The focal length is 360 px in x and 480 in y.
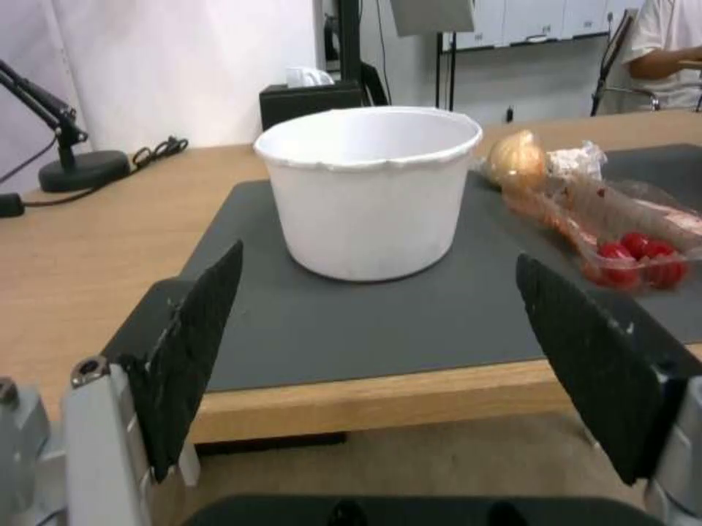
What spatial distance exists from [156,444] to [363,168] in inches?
8.63

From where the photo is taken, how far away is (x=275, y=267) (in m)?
0.366

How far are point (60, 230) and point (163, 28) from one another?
1.419 ft

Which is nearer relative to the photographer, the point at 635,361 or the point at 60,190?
the point at 635,361

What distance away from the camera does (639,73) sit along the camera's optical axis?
1.807 metres

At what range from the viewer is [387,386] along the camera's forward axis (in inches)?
9.53

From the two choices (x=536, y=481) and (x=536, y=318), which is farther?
(x=536, y=481)

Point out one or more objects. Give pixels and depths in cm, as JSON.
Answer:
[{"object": "white bowl", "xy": [369, 190], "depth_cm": 28.7}]

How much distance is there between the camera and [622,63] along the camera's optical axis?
6.354ft

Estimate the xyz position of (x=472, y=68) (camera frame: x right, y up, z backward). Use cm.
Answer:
(104.3, 126.7, -307.5)

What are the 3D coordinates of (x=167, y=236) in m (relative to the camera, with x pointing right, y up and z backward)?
(-0.231, 0.026, -0.447)

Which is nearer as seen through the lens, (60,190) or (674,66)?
(60,190)

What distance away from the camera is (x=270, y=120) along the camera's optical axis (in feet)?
2.298

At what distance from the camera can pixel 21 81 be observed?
576 mm

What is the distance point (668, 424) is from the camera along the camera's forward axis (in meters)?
0.074

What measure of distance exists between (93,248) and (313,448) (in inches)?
34.36

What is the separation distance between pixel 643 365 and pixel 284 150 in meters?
0.390

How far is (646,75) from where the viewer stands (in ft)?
5.818
